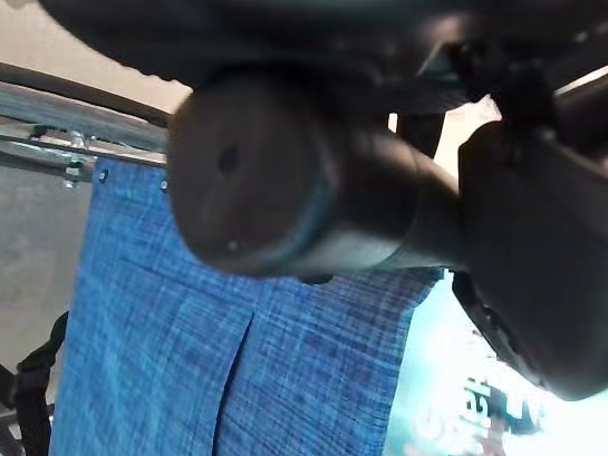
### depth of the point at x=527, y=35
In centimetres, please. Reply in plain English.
Seen from the camera, the point at x=527, y=35 lies at a depth of 4.8 cm.

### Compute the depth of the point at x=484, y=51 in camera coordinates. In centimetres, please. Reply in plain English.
The camera sees the point at x=484, y=51 at a depth of 5.7 cm.

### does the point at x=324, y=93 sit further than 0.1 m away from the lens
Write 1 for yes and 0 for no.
0

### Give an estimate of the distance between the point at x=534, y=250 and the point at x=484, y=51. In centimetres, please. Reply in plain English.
The estimated distance from the point at x=484, y=51 to the point at x=534, y=250 is 4.0 cm.

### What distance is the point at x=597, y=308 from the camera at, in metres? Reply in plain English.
The distance between the lens and the point at x=597, y=308 is 0.056 m.

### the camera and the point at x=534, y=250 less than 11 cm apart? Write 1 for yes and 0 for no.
1

